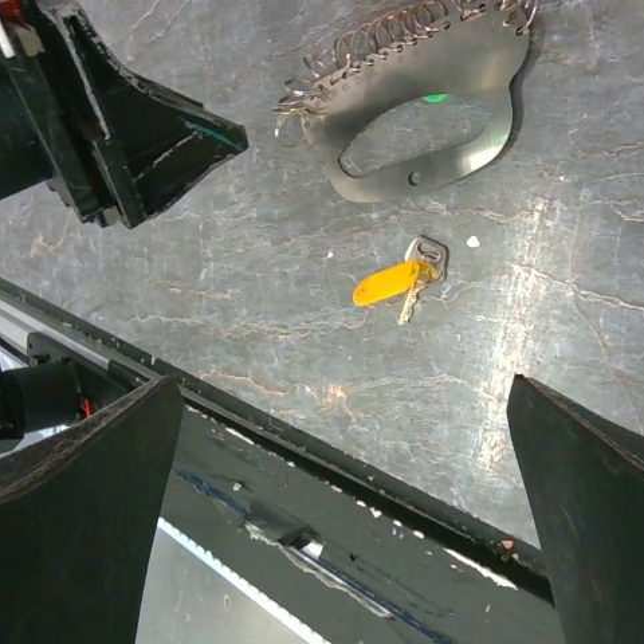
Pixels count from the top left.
Relative to the gripper, is the yellow key seen at (393, 281) on the left?
a. Yes
b. No
b.
